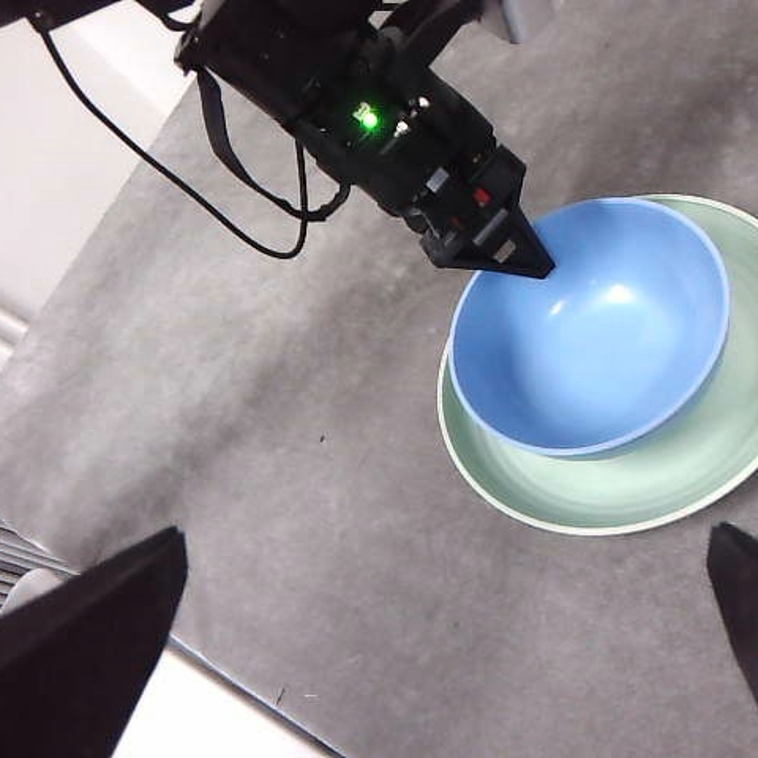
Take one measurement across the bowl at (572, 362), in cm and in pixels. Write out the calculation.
Physical size ≈ 13.9 cm
Edge pixels: (482, 425), (703, 232)
Apparent size = √((703 - 482)² + (425 - 232)²) = 293 px
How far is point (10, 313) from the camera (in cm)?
137.5
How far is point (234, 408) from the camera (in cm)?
53.9
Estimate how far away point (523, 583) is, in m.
0.360
